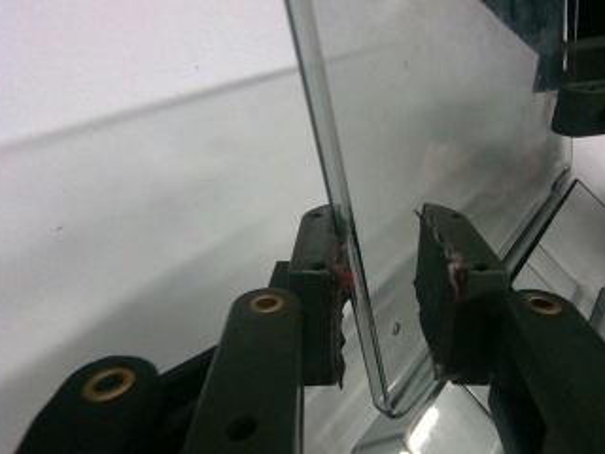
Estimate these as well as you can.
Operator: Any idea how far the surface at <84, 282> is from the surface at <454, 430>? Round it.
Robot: Around 14 centimetres, point to point.
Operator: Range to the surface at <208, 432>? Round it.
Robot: Somewhere near 5 centimetres.
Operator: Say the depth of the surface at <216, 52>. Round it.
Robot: 22 centimetres, roughly.
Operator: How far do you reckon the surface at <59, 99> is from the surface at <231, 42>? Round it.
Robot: It's about 10 centimetres.
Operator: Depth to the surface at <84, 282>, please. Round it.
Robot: Maybe 14 centimetres.
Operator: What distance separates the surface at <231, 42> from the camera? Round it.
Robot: Looks like 23 centimetres.
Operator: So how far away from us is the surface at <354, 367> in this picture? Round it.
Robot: 16 centimetres or so.
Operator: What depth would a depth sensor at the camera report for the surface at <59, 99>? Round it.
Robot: Somewhere near 17 centimetres.
